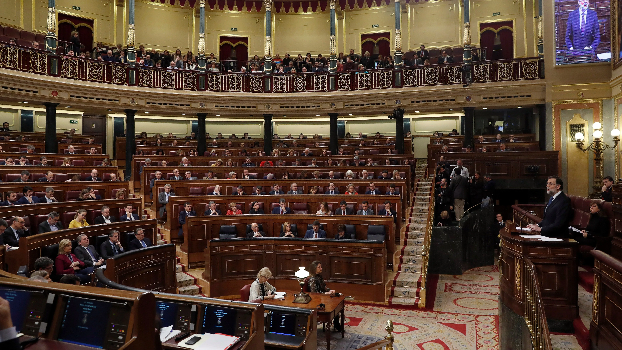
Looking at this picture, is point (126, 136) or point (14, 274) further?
point (126, 136)

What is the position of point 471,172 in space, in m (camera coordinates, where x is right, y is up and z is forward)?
(4.13, 0.07, 10.67)

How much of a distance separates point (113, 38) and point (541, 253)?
622 inches

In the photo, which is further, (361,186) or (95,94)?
(95,94)

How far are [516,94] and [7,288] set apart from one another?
1274 centimetres

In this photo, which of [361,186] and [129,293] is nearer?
[129,293]

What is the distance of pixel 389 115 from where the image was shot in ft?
48.8

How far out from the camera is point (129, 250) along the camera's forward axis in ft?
18.6

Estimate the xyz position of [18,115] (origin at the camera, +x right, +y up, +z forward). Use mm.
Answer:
(-9506, 1942, 13445)

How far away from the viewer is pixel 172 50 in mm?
16031

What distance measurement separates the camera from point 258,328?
2105 millimetres

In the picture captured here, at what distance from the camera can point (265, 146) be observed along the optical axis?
13.7 meters

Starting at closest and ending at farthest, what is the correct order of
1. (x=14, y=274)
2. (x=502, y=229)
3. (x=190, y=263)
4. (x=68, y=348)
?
(x=68, y=348) < (x=14, y=274) < (x=502, y=229) < (x=190, y=263)

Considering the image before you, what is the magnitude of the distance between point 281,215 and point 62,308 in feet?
18.3

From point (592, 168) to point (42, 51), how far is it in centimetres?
1444

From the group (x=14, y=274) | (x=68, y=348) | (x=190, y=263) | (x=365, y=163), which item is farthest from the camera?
(x=365, y=163)

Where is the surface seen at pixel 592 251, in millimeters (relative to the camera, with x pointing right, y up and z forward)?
(2174, -588, 3197)

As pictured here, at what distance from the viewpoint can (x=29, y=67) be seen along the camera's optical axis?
10.8m

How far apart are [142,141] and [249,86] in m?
3.84

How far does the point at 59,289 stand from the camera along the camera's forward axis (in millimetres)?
2059

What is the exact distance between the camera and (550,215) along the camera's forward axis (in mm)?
3947

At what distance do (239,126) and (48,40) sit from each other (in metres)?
6.98

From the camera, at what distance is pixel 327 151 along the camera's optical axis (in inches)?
489
